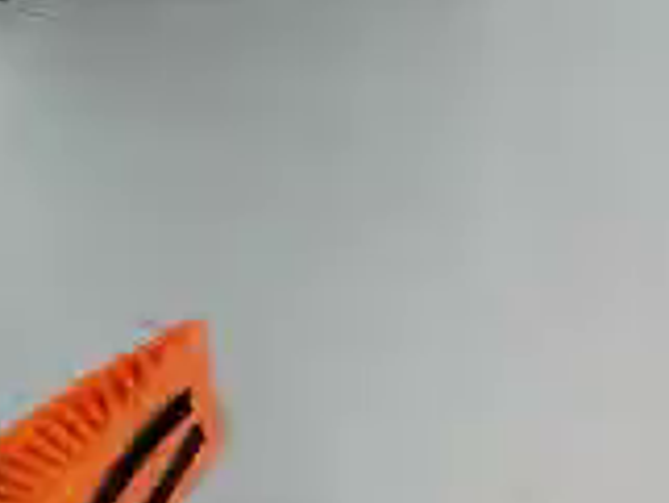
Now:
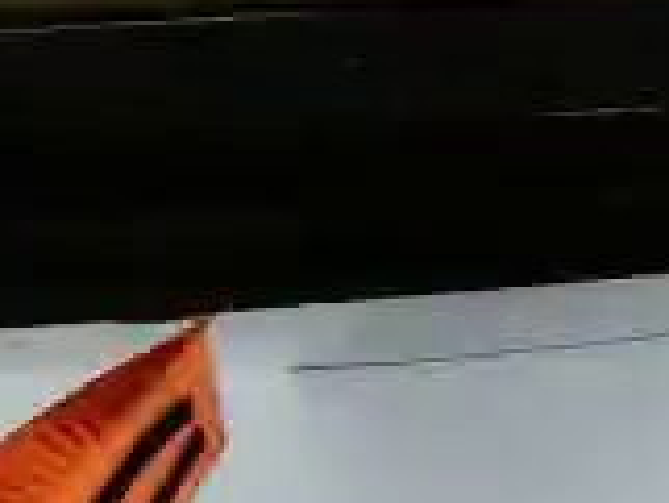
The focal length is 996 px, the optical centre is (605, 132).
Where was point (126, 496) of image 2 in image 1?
on the gripper
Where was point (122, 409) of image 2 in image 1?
on the gripper
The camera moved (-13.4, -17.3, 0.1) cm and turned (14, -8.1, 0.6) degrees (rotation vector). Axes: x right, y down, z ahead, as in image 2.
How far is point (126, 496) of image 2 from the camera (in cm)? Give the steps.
Same point in image 1: it moves with the camera, so can't triangulate
Depth by eye ~ 15.1 cm
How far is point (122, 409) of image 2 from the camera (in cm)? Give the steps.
Same point in image 1: it moves with the camera, so can't triangulate
Depth by eye ~ 15.1 cm
